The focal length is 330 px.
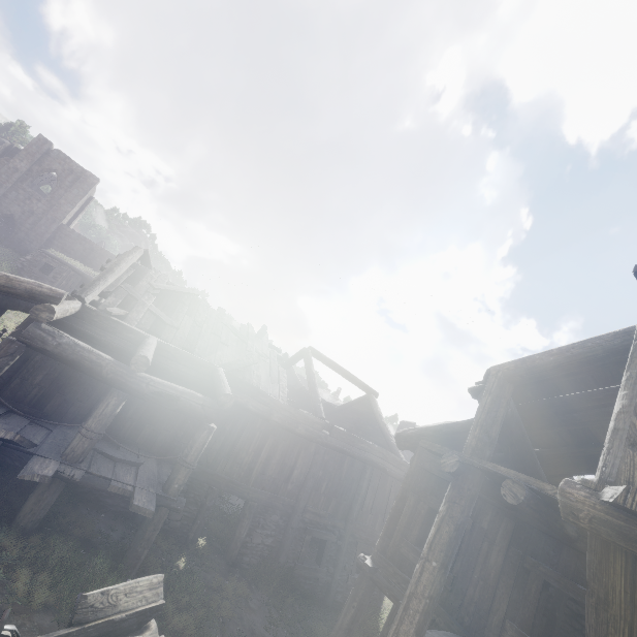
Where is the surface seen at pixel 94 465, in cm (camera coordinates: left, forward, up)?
(509, 746, -333)

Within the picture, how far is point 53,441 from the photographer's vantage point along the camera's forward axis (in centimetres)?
754

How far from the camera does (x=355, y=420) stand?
18.8 meters

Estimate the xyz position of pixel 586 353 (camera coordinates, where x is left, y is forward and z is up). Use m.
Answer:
(-4.10, 5.12, -0.54)

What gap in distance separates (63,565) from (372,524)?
10374mm

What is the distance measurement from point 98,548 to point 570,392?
35.0ft

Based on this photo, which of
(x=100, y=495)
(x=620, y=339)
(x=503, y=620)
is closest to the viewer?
(x=620, y=339)

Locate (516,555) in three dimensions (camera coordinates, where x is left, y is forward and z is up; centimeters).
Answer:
(-372, 631, -447)

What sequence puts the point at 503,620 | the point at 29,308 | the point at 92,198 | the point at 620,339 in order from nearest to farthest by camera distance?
the point at 620,339 → the point at 503,620 → the point at 29,308 → the point at 92,198

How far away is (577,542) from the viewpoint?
5828 mm

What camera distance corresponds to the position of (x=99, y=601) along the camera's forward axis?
14.5 feet

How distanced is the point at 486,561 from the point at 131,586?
6386mm

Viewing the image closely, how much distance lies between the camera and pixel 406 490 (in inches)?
332

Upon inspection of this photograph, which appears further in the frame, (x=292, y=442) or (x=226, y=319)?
(x=226, y=319)

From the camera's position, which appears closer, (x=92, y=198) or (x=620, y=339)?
(x=620, y=339)

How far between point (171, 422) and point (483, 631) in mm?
8807

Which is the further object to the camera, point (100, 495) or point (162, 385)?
point (100, 495)

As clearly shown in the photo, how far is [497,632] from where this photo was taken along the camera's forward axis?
595 cm

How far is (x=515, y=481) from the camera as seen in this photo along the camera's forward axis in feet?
14.8

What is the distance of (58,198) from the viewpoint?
33.1 metres

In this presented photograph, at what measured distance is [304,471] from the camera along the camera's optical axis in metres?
12.0

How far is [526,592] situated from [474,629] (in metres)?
1.22

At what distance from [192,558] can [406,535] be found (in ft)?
19.9
